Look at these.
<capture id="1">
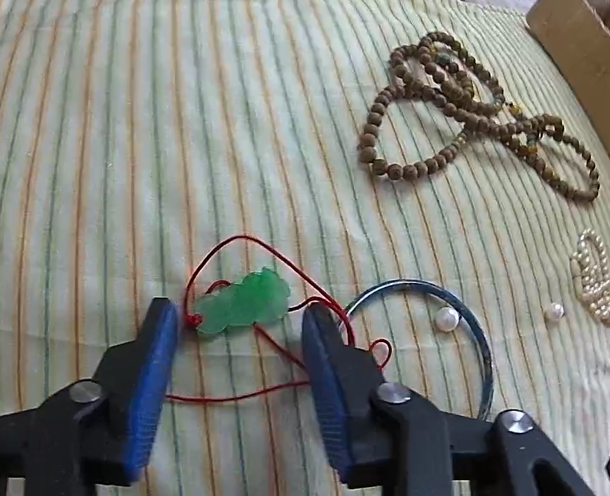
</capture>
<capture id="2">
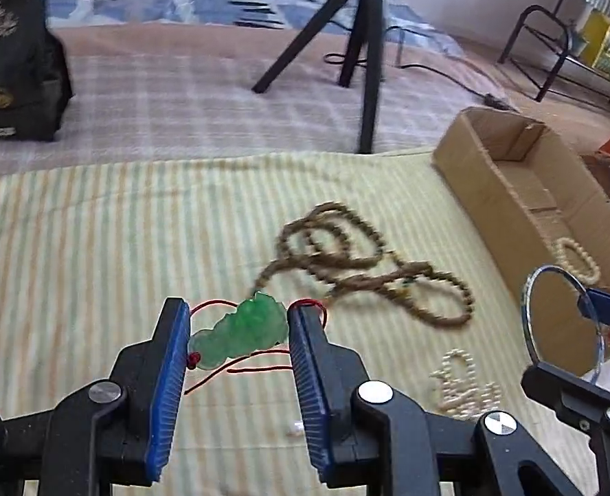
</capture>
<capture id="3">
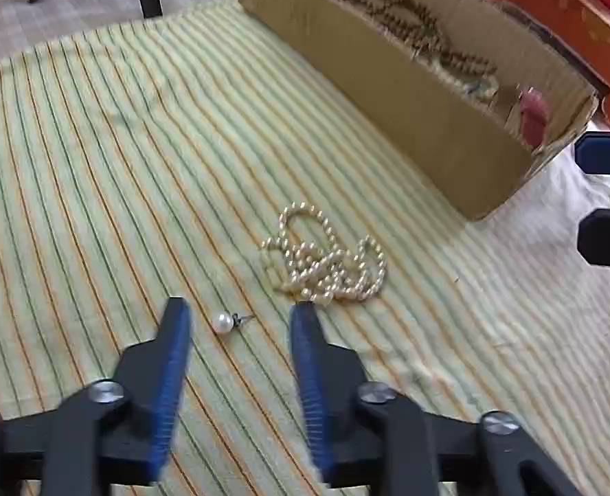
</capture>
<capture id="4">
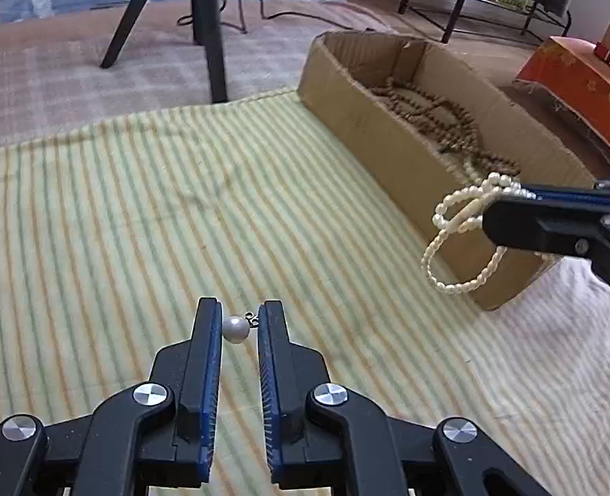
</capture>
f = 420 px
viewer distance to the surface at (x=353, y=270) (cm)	26
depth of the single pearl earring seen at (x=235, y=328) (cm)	12
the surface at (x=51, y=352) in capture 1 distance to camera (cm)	10
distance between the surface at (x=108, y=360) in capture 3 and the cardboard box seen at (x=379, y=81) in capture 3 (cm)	20
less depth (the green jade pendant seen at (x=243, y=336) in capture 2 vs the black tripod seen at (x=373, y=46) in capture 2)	green jade pendant
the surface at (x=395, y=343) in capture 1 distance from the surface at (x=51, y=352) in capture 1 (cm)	11
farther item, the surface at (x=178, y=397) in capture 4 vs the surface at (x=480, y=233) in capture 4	surface at (x=480, y=233) in capture 4
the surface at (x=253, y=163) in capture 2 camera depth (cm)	33
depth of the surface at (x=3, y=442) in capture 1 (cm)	6
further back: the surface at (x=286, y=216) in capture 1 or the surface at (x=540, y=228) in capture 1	surface at (x=540, y=228) in capture 1
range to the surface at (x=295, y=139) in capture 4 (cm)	33
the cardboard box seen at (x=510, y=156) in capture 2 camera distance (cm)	45
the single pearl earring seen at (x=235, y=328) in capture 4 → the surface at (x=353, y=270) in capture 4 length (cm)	15
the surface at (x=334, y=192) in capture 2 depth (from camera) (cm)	34
